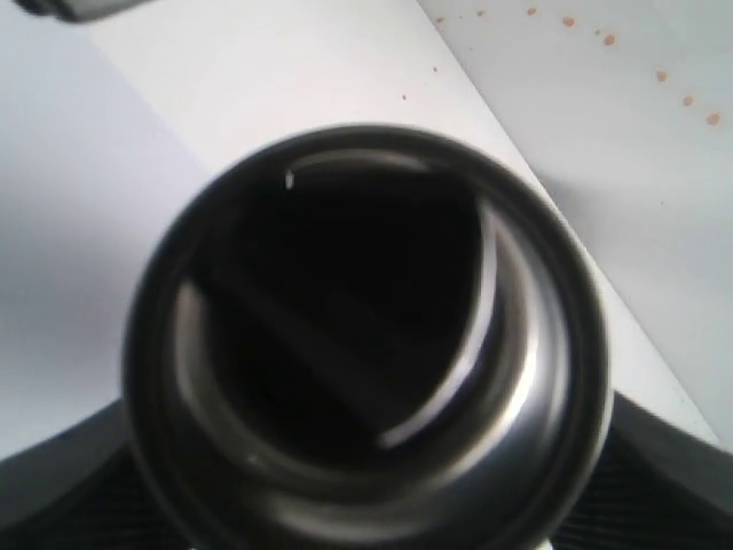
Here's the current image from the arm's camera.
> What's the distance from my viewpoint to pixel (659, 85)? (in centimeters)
Depth: 37.2 centimeters.
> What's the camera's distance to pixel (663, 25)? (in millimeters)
The camera is 346 millimeters from pixel (663, 25).
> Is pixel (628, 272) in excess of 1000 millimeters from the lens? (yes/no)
no
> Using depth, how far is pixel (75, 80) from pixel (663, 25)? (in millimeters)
About 327 millimeters apart.
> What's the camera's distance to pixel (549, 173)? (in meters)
The depth is 0.458 meters.
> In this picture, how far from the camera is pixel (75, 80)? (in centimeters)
The camera is 21.8 centimeters from pixel (75, 80).
